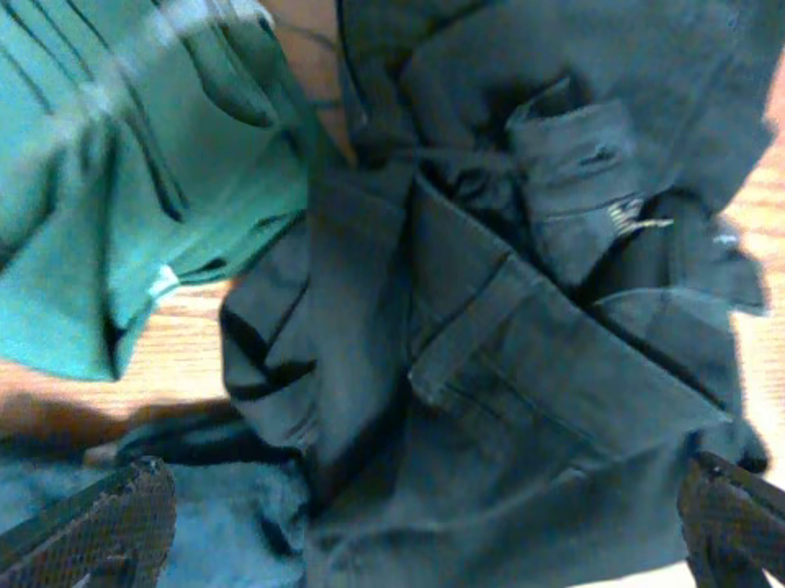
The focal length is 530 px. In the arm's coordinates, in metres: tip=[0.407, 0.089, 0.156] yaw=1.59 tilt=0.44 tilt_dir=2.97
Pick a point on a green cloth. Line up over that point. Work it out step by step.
Green cloth: pixel (120, 111)
Spot straight below the gripper: (388, 372)
Gap right in the picture ≈ -0.099 m
Gap up in the picture ≈ 0.098 m
Picture right, in the arm's axes = (cos(yaw), sin(yaw)) = (cos(1.59), sin(1.59)) = (-0.019, 1.000)
Picture up, in the arm's axes = (-sin(yaw), cos(yaw)) = (-1.000, -0.019)
Move = gap right × picture right + gap up × picture up = -0.099 × (-0.019, 1.000) + 0.098 × (-1.000, -0.019) = (-0.096, -0.101) m
Goal = tip + move = (0.407, 0.089) + (-0.096, -0.101) = (0.311, -0.012) m
Length of the move = √((-0.096)² + (-0.101)²) = 0.139 m
Lined up before moving (within 0.02 m)? 0.139 ≥ 0.02, so no
